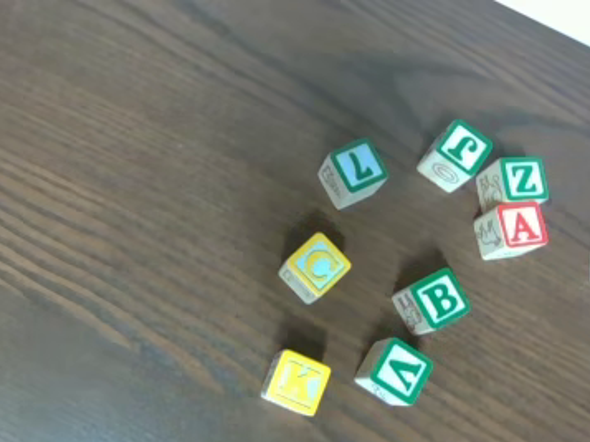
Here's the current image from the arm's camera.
Prompt: Pushing the red-faced cube at (511, 225) in a straight line until it touches the yellow cube at (298, 374): which way does the red-faced cube at (511, 225) travel in the camera's view, right or left?
Response: Left

Prompt: If the green-faced cube at (354, 174) and the red-faced cube at (511, 225) were both pushed leftward across the camera's view, which of the red-faced cube at (511, 225) or the green-faced cube at (354, 174) would be in the lead?
Response: The green-faced cube

Prompt: If you crop this photo from the bottom edge upward, is the yellow cube at (298, 374) the last of the two to be cut away, compared with the green-faced cube at (354, 174)?
Response: No

Prompt: If a horizontal line swept down the image from its top edge, which would it touch first, the yellow cube at (298, 374) or the green-faced cube at (354, 174)?
Response: The green-faced cube

